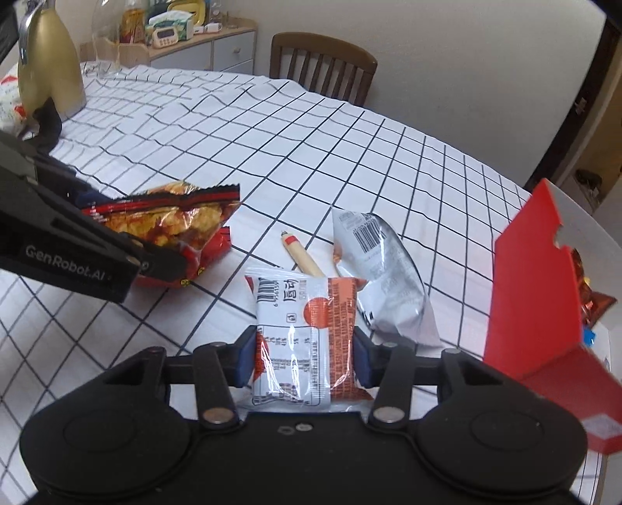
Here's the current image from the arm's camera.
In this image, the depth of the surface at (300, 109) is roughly 419 millimetres.
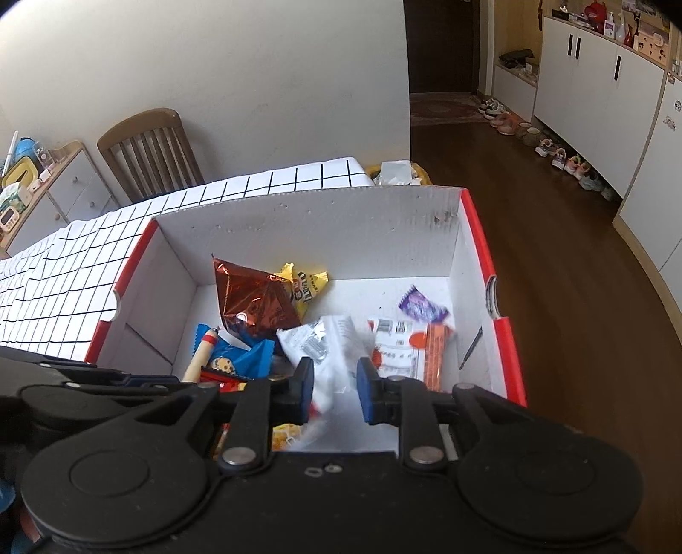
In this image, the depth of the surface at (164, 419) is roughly 73 millimetres.
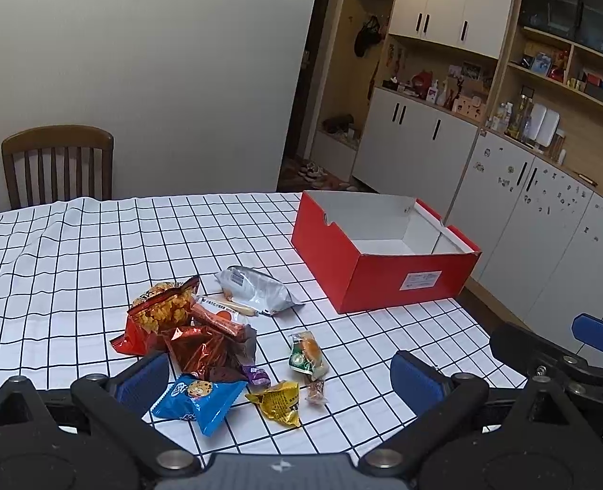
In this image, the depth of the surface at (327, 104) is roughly 3225 millimetres.
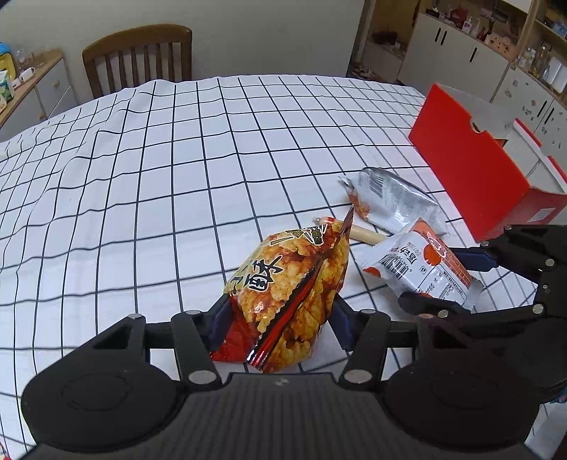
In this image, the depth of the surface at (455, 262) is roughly 177 millimetres.
